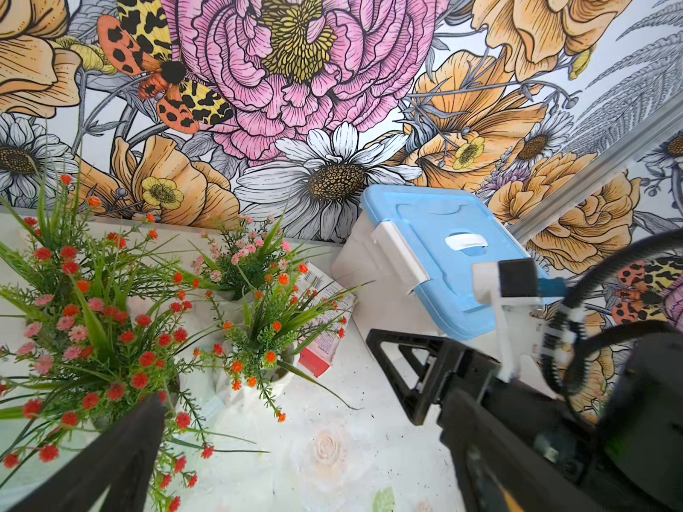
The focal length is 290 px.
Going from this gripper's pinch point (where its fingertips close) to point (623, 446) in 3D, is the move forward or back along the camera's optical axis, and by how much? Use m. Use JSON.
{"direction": "forward", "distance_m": 0.078}

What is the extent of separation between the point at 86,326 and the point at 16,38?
296mm

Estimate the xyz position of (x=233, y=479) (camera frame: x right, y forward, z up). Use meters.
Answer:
(-0.117, 0.303, -0.225)

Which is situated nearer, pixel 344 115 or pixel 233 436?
pixel 233 436

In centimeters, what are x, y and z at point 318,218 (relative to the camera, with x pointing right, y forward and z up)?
(-4.9, 56.9, 7.0)

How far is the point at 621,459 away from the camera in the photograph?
17.6cm

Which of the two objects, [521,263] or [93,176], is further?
[93,176]

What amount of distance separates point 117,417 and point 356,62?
424 mm

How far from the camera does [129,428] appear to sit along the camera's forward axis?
0.227 ft

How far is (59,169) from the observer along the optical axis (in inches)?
13.43

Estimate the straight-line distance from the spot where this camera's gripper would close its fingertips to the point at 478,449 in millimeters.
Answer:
51

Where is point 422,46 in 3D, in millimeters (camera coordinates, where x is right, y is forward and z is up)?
(103, 384, 257)

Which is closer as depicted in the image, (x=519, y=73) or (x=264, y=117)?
(x=264, y=117)

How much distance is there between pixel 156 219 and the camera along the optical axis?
1.465 feet

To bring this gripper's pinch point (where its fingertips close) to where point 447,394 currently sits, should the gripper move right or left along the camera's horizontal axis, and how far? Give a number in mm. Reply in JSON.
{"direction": "right", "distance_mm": 89}

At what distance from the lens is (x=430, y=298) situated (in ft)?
1.187

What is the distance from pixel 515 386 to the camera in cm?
23.1

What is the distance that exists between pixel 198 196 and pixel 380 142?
1.010 feet

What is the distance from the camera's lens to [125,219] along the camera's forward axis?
0.416m

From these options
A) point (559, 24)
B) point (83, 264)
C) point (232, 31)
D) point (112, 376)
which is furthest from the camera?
point (559, 24)

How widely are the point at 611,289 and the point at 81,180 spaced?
3.289 ft

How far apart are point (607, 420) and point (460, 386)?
76 mm

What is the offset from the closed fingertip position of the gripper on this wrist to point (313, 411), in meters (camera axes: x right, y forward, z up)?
(-0.029, 0.294, -0.148)

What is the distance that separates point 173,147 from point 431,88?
15.00 inches

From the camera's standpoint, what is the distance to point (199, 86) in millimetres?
329

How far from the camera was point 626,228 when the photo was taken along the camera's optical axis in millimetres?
674

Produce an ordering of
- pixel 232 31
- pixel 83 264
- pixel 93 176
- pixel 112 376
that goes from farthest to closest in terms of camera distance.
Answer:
pixel 93 176 > pixel 232 31 > pixel 83 264 > pixel 112 376
